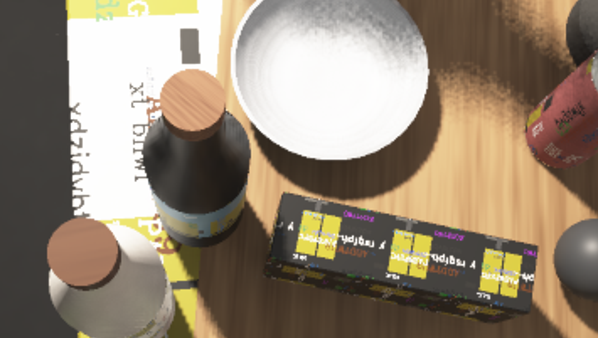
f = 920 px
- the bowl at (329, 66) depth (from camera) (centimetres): 67.3
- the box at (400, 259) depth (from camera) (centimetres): 56.3
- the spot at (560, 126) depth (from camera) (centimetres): 61.2
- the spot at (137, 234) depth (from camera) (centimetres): 49.1
